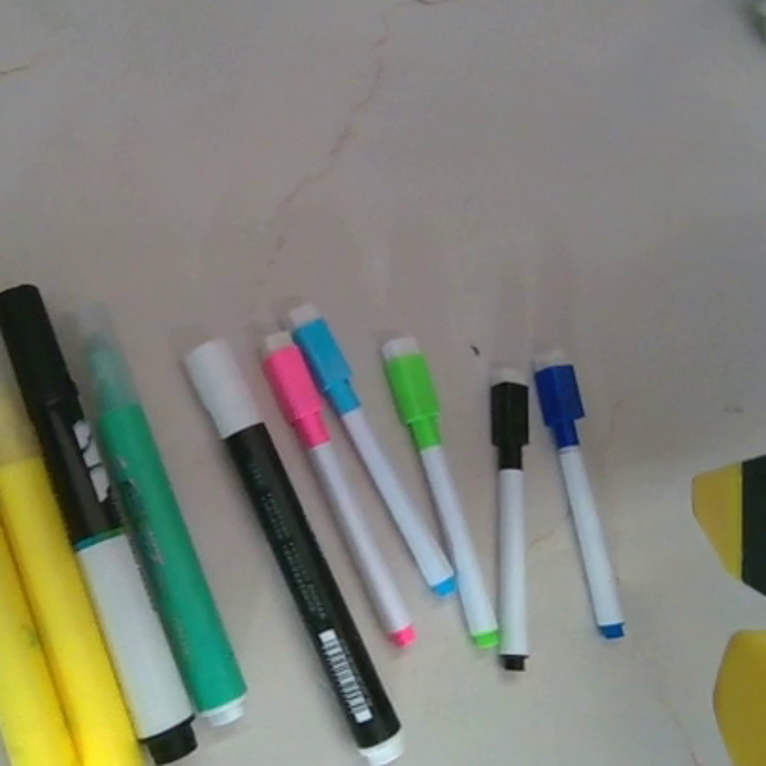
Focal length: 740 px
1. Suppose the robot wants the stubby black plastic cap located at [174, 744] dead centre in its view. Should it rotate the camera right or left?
left
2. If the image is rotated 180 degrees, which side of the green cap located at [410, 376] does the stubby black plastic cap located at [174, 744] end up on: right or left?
right
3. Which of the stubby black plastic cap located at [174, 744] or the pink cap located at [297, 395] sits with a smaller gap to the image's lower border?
the stubby black plastic cap
